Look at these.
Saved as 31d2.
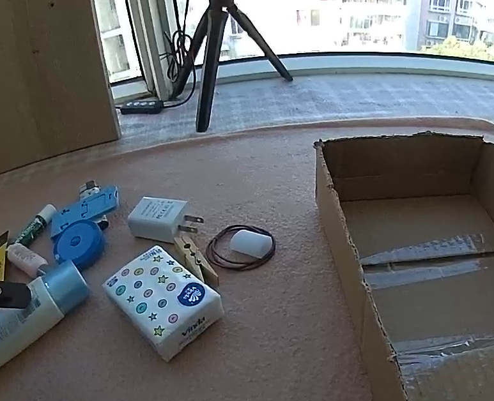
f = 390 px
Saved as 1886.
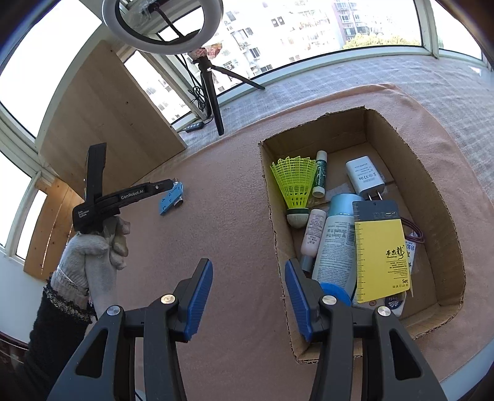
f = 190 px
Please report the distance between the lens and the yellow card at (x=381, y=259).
0.131 metres
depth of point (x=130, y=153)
0.462 metres
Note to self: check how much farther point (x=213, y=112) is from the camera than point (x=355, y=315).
0.325 metres
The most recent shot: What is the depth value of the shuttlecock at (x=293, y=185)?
0.212 metres
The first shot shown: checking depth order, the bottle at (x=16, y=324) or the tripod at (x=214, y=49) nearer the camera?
the bottle
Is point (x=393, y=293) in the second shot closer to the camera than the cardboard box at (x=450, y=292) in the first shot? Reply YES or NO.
YES
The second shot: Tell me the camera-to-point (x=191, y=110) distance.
0.496 metres
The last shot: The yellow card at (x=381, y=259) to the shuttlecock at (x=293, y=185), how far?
0.125 metres
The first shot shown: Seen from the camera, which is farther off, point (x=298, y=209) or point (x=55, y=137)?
point (x=55, y=137)
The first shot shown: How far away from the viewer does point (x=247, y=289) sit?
0.286 metres
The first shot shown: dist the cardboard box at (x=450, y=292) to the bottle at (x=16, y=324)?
0.331 metres
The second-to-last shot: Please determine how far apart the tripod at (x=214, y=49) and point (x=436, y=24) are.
0.419 metres
